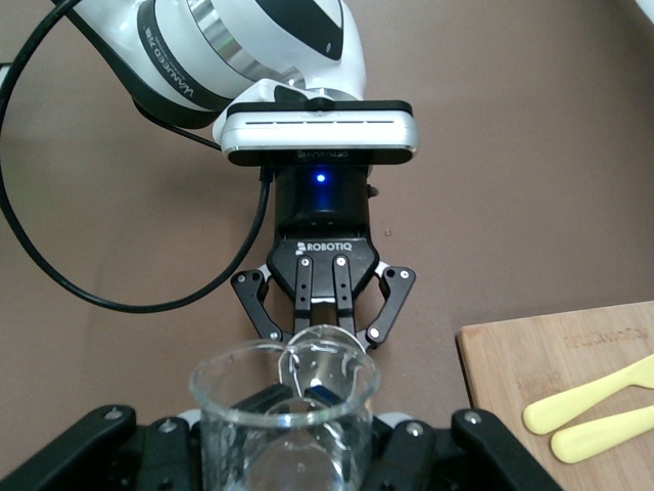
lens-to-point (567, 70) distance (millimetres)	496
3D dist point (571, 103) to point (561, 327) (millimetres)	290
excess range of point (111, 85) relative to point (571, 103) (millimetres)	102
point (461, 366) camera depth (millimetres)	352
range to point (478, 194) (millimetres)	429
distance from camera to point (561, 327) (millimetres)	340
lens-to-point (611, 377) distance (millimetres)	315
